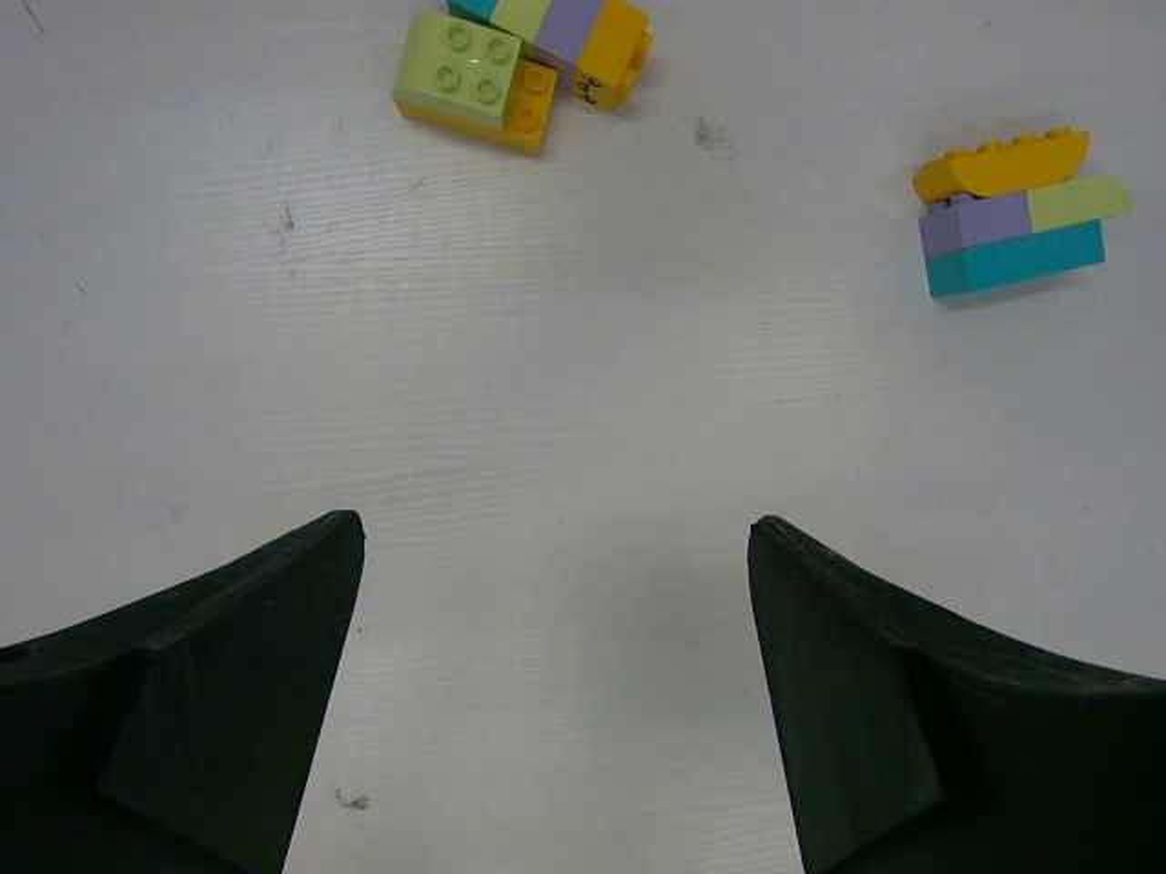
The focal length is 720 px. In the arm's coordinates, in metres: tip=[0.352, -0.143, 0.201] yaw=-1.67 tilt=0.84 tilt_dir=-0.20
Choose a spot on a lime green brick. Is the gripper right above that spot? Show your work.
Lime green brick: at (460, 64)
Going straight down, the gripper lands at: (521, 463)
Error right in the image ≈ -0.026 m
Error up in the image ≈ 0.159 m
Image right, in the arm's axes = (cos(yaw), sin(yaw)) = (cos(-1.67), sin(-1.67)) = (-0.099, -0.995)
Image up, in the arm's axes = (-sin(yaw), cos(yaw)) = (0.995, -0.099)
Move = error right × image right + error up × image up = -0.026 × (-0.099, -0.995) + 0.159 × (0.995, -0.099) = (0.161, 0.010) m
Goal = tip + move = (0.352, -0.143) + (0.161, 0.010) = (0.513, -0.133) m
Length of the move = √(0.161² + 0.010²) = 0.161 m
Lined up (within 0.02 m)? 0.161 ≥ 0.02, so no
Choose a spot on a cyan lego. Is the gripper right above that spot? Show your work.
Cyan lego: at (1033, 255)
Going straight down, the gripper lands at: (521, 463)
Error right in the image ≈ 0.220 m
Error up in the image ≈ 0.092 m
Image right, in the arm's axes = (cos(yaw), sin(yaw)) = (cos(-1.67), sin(-1.67)) = (-0.099, -0.995)
Image up, in the arm's axes = (-sin(yaw), cos(yaw)) = (0.995, -0.099)
Move = error right × image right + error up × image up = 0.220 × (-0.099, -0.995) + 0.092 × (0.995, -0.099) = (0.070, -0.228) m
Goal = tip + move = (0.352, -0.143) + (0.070, -0.228) = (0.422, -0.371) m
Length of the move = √(0.070² + (-0.228)²) = 0.239 m
Lined up (within 0.02 m)? 0.239 ≥ 0.02, so no
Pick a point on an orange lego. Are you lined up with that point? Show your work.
Orange lego: at (1033, 162)
Going straight down, the gripper lands at: (521, 463)
Error right in the image ≈ 0.217 m
Error up in the image ≈ 0.131 m
Image right, in the arm's axes = (cos(yaw), sin(yaw)) = (cos(-1.67), sin(-1.67)) = (-0.099, -0.995)
Image up, in the arm's axes = (-sin(yaw), cos(yaw)) = (0.995, -0.099)
Move = error right × image right + error up × image up = 0.217 × (-0.099, -0.995) + 0.131 × (0.995, -0.099) = (0.109, -0.229) m
Goal = tip + move = (0.352, -0.143) + (0.109, -0.229) = (0.461, -0.372) m
Length of the move = √(0.109² + (-0.229)²) = 0.254 m
Lined up (within 0.02 m)? 0.254 ≥ 0.02, so no
